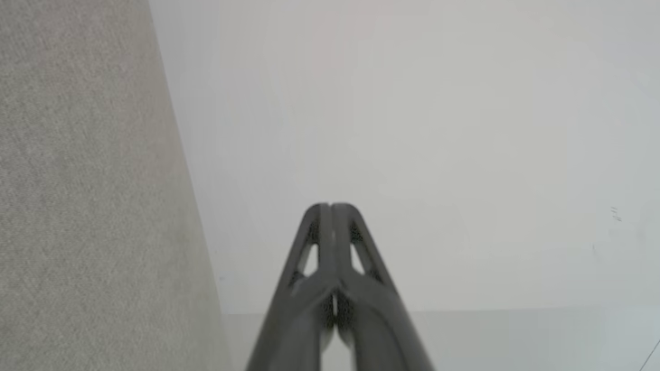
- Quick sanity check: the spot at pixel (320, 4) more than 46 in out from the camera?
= no
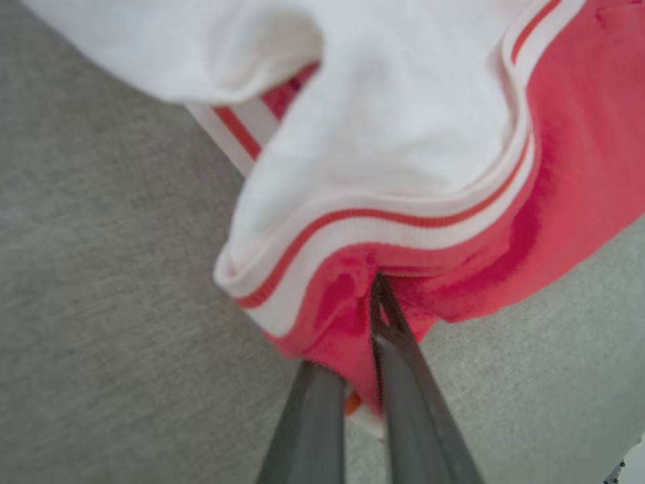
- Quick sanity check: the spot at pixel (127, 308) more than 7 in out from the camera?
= no
